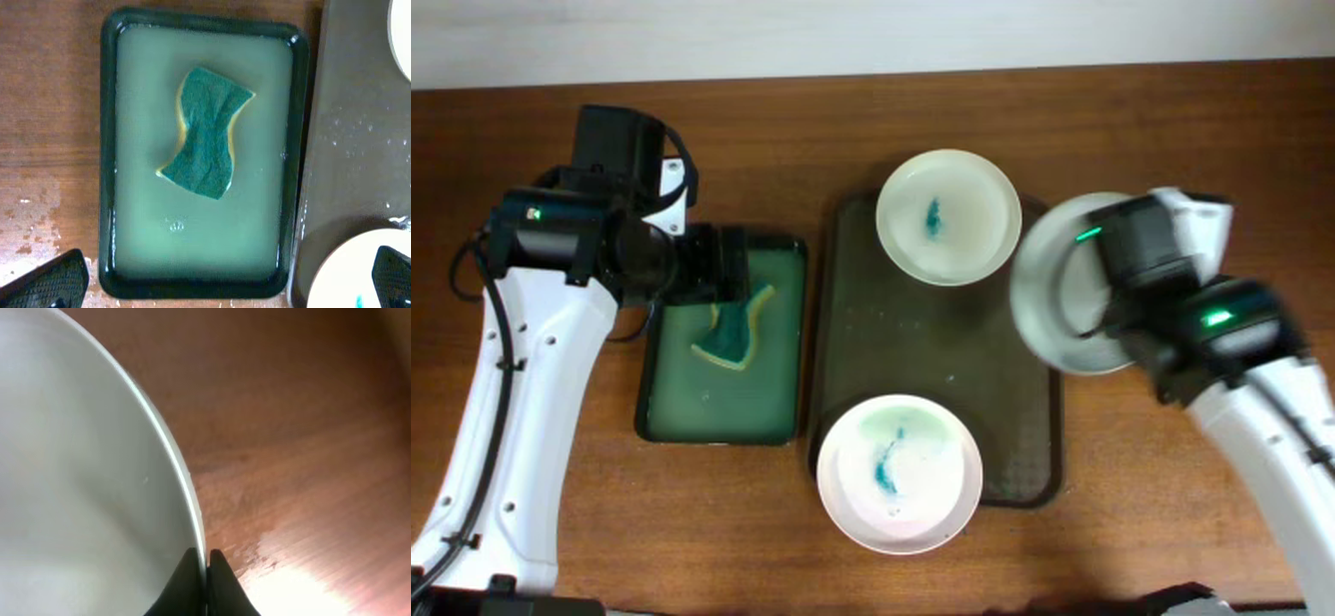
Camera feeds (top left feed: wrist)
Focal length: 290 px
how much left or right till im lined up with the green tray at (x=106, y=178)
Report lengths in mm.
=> 123 millimetres left or so.
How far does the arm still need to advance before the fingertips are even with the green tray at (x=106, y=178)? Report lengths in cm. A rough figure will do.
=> The green tray at (x=106, y=178): 18 centimetres.
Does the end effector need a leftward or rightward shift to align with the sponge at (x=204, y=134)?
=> Going by the photo, left.
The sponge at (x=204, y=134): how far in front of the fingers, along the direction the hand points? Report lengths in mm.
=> Roughly 215 millimetres.
